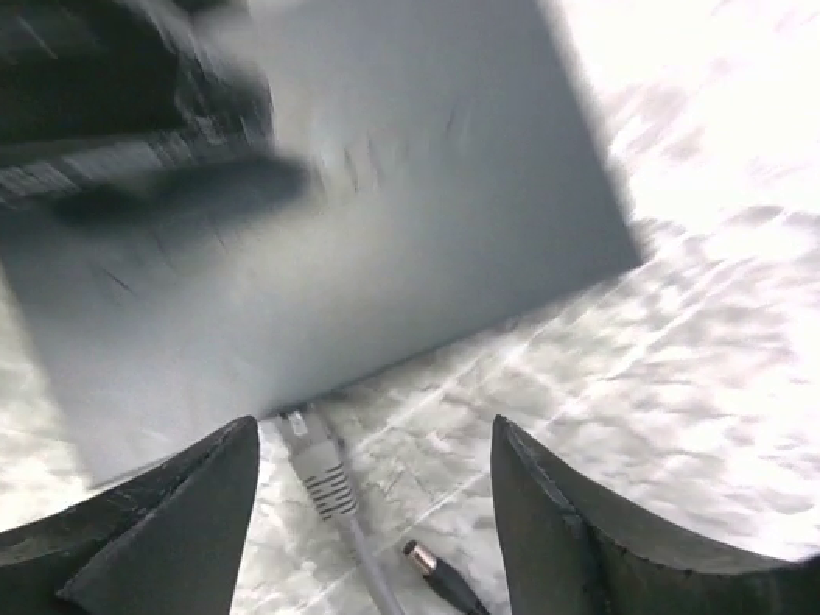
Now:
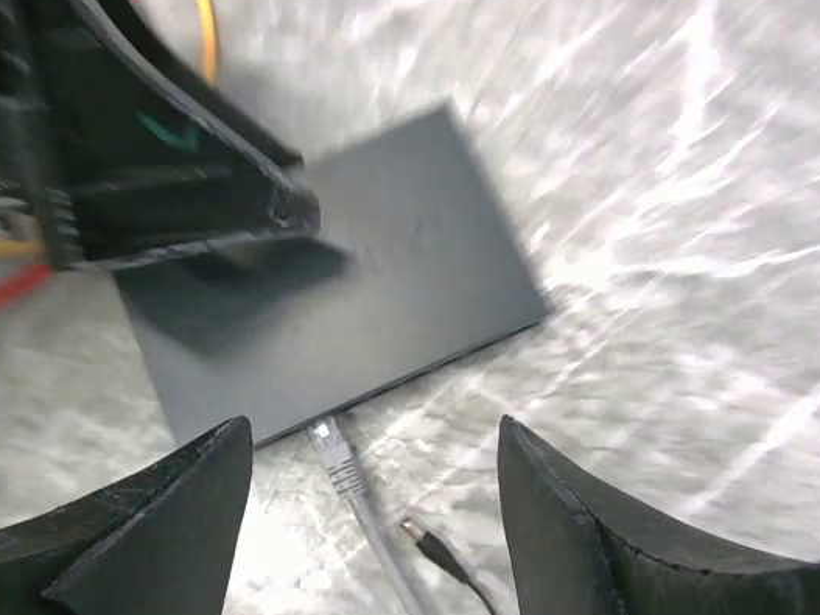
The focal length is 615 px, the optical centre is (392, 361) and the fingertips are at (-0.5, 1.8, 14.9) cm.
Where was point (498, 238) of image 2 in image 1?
[571, 136]
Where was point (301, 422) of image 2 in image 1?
[266, 413]
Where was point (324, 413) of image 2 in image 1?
[300, 402]
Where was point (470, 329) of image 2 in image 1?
[516, 276]
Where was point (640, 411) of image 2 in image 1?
[737, 404]
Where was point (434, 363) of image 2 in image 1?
[462, 327]
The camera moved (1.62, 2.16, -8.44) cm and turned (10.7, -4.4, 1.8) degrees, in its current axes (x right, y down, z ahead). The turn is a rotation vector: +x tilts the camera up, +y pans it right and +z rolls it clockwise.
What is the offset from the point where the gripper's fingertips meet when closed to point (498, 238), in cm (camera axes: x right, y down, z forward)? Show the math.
Match in image 1: (571, 136)
Lens distortion: small
Without the rotation = (571, 136) rotated by (-10.7, 4.4, -1.8) degrees = (608, 249)
Disparity in x = 608 - 498 = 110 px
Pixels from centre = 608 - 392 = 216 px
Depth = (focal length * move right - pixels from centre * move ahead) / disparity = (615 * 1.62 - 216 * (-8.44)) / 110 = (996.3 - (-1823.04)) / 110 = 2819.34 / 110 = 25.6 cm
Right of the camera = (x - centre x) * depth / focal length = (498 - 392) * 25.6 / 615 = 4.4 cm
Down from the camera = (y - centre y) * depth / focal length = (238 - 361) * 25.6 / 615 = -5.1 cm
Offset = (right, down, depth) - fingertips = (4.4, -5.1, 25.6) - (-0.5, 1.8, 14.9) = (4.9, -6.9, 10.7) cm
Between the fingers? no
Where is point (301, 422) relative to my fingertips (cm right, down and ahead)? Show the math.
Match in image 1: (266, 413)
Lens distortion: small
Without the rotation = (266, 413) rotated by (-10.7, 4.4, -1.8) degrees = (315, 534)
Disparity in y = 534 - 422 = 112 px
Pixels from centre = 534 - 361 = 173 px
Depth = (focal length * move down - pixels from centre * move ahead) / disparity = (615 * 2.16 - 173 * (-8.44)) / 112 = (1328.4 - (-1460.12)) / 112 = 2788.52 / 112 = 24.9 cm
Right of the camera = (x - centre x) * depth / focal length = (301 - 392) * 24.9 / 615 = -3.7 cm
Down from the camera = (y - centre y) * depth / focal length = (422 - 361) * 24.9 / 615 = 2.5 cm
Offset = (right, down, depth) - fingertips = (-3.7, 2.5, 24.9) - (-0.5, 1.8, 14.9) = (-3.2, 0.7, 10.0) cm
Between the fingers? no
